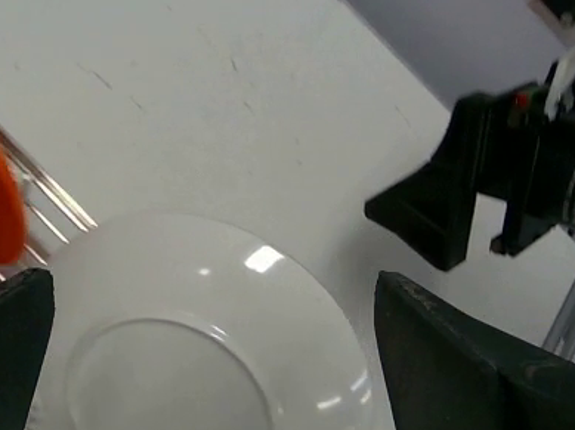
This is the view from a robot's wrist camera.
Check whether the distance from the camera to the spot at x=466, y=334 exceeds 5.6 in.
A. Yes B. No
B
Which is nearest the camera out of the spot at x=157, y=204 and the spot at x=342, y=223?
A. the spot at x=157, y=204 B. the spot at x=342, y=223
A
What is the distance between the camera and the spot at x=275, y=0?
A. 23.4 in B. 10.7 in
A
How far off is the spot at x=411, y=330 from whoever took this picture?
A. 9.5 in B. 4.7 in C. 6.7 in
B
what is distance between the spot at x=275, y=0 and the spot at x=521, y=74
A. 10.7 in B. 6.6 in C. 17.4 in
A
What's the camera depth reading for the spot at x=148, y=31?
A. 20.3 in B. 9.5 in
A
